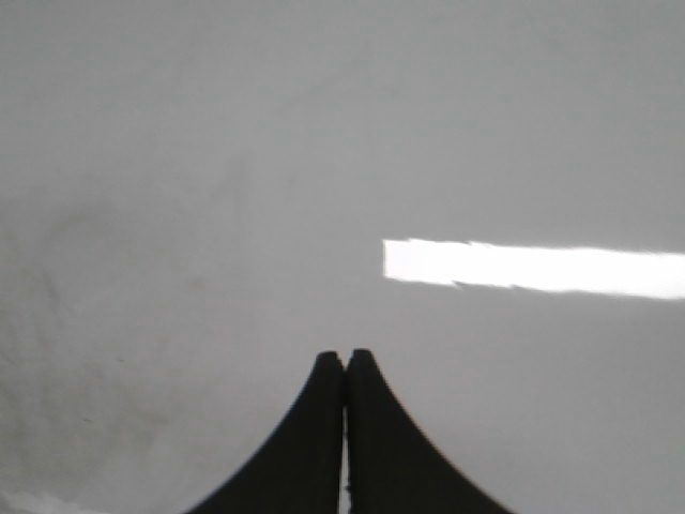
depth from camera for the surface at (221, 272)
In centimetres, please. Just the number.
26.5

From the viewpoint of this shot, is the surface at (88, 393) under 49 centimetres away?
Yes.

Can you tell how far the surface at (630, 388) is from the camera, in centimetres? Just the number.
19.9

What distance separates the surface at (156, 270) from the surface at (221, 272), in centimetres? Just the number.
3.7

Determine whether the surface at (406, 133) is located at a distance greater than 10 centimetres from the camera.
Yes.

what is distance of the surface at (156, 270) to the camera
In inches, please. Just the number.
10.8

